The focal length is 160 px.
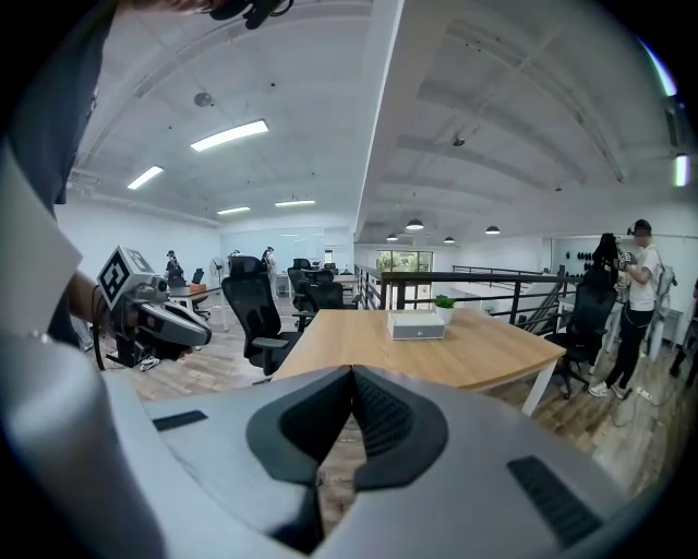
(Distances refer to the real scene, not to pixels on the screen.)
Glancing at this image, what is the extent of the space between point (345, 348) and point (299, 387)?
60.7cm

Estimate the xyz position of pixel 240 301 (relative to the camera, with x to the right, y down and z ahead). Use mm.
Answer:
(-807, 131, 1076)

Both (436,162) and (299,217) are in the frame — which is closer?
(436,162)

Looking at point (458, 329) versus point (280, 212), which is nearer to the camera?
point (458, 329)

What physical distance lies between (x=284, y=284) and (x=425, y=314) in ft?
15.376

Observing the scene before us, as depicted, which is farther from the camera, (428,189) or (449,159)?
(428,189)

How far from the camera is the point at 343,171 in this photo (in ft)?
13.051

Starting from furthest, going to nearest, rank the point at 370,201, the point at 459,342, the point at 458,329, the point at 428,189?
the point at 428,189 > the point at 370,201 > the point at 458,329 > the point at 459,342

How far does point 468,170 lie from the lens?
3.268m

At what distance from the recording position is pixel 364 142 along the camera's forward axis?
2.898 m

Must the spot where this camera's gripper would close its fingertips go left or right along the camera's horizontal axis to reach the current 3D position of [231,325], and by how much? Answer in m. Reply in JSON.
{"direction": "left", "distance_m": 2.252}

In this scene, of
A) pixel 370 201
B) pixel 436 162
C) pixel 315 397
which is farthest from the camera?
pixel 436 162

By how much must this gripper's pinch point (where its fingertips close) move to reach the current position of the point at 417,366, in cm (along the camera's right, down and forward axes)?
(23.4, 22.8, 40.1)

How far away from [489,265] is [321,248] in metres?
5.909

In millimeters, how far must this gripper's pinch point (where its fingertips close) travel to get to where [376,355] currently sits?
541

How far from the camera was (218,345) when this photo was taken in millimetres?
1945

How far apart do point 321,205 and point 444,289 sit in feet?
16.719

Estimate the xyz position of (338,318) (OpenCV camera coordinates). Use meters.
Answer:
(-0.074, 0.213, 1.010)

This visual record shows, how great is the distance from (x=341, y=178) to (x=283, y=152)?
1791mm

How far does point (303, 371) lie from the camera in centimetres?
48.9

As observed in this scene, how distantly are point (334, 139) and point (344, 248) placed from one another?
3.154 metres

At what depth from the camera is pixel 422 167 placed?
138.14 inches

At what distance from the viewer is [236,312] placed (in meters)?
1.021

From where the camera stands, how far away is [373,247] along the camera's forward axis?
5.835 metres

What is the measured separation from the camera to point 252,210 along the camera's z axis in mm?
4915

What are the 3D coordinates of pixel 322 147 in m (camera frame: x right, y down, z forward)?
(-0.629, -3.025, 3.032)

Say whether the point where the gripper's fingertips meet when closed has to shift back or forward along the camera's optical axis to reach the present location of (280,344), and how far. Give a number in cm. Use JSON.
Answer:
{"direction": "forward", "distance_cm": 79.7}
